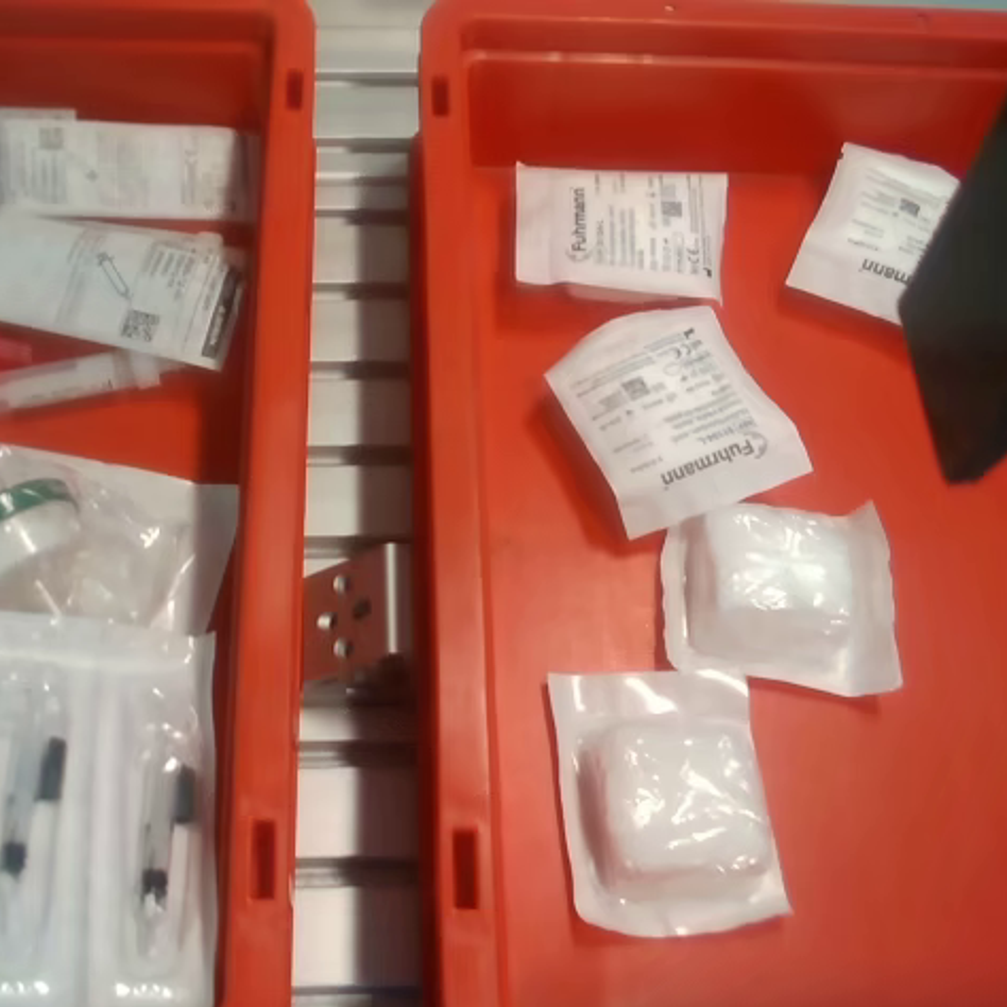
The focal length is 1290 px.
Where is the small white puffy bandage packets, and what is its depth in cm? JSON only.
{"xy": [672, 415], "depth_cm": 48.0}
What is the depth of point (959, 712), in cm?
46.0
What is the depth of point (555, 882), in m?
0.43
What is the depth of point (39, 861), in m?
0.37
